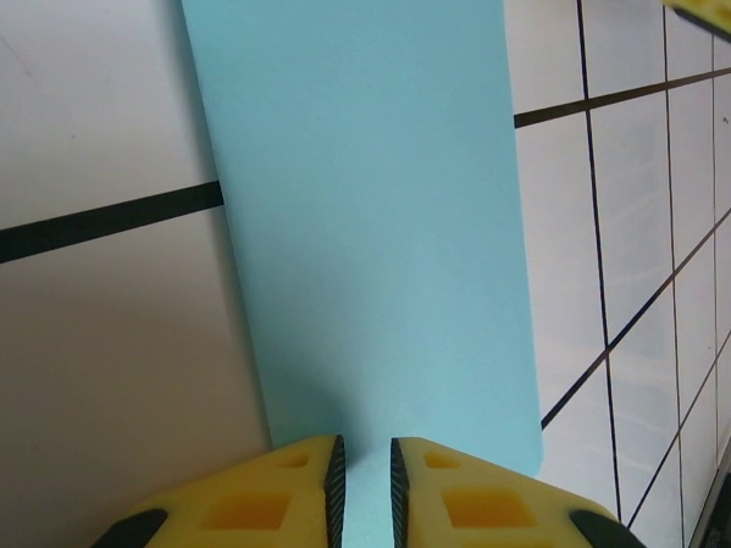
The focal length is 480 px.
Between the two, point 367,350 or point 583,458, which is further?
point 583,458

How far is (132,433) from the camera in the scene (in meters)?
0.07

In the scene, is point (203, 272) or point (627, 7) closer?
point (203, 272)

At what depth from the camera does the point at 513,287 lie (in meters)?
0.15

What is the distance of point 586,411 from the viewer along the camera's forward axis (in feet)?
0.63

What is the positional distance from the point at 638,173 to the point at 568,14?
0.296ft

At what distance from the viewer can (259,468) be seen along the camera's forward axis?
0.07 metres

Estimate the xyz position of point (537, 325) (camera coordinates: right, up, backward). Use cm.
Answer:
(5.7, -1.7, -15.9)

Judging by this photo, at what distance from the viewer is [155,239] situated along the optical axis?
0.07 metres

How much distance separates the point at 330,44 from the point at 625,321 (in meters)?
0.19

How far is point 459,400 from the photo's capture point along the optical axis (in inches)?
5.14

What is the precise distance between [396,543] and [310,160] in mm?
88

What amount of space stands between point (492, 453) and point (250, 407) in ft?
0.29

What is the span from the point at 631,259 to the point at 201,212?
0.671ft

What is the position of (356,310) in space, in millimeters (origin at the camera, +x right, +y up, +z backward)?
(-2, -8, -103)

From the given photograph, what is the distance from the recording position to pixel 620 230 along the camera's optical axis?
208 mm

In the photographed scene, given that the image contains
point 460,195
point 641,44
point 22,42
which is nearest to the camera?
point 22,42

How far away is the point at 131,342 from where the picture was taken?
0.233 feet

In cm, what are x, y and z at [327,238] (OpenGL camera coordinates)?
(-0.8, 0.7, -9.6)

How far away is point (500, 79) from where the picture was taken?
5.39 inches

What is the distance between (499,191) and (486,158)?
0.036ft

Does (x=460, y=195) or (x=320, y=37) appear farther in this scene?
(x=460, y=195)

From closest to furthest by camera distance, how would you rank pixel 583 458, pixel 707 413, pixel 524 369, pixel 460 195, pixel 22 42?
pixel 22 42
pixel 460 195
pixel 524 369
pixel 583 458
pixel 707 413
